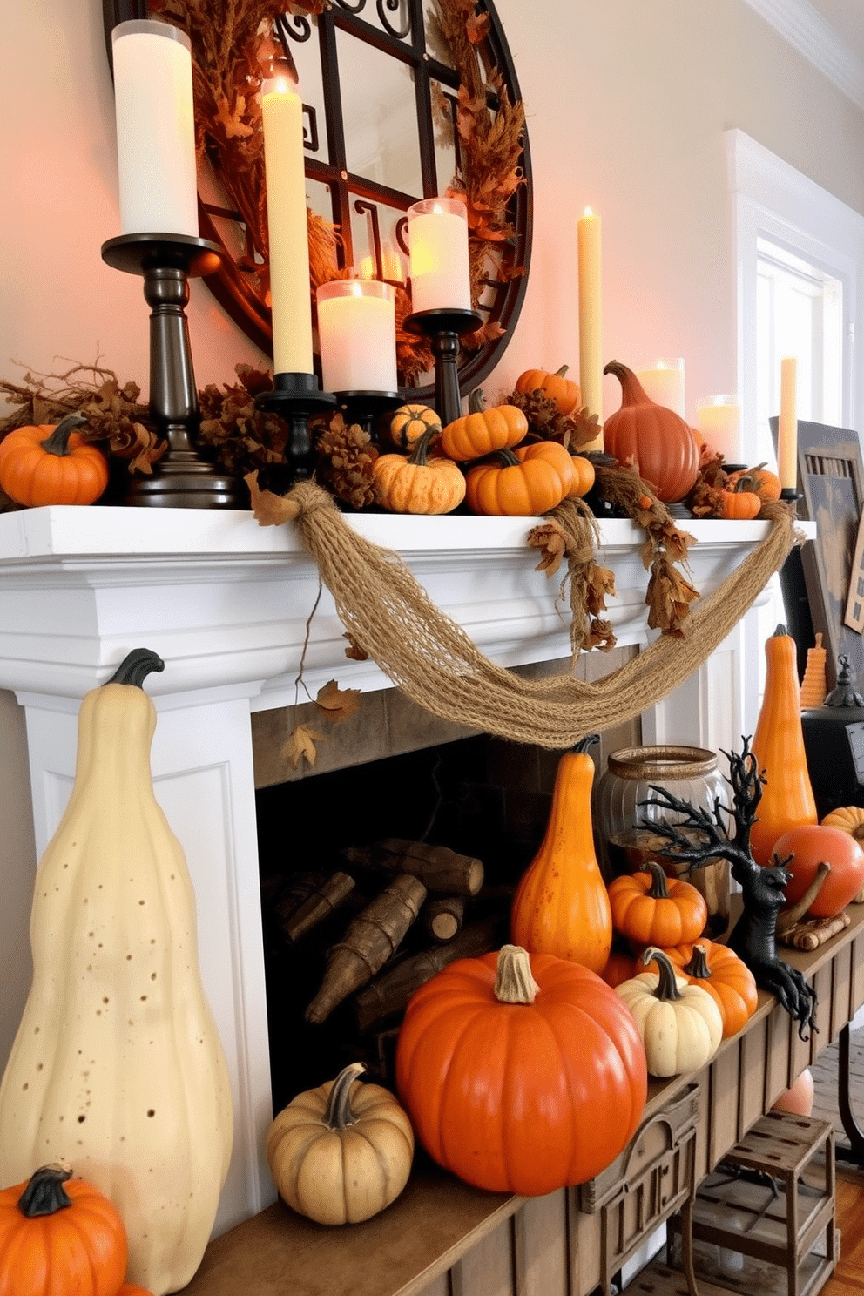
Width of the large orange pumpkin near <521, 1072> greater than 0.1 meters? (Y/N)
Y
Give me the longest visible dimension of the flameless candle near <287, 227>.
0.25 meters
need width of the glass jar with lid
0.20 meters
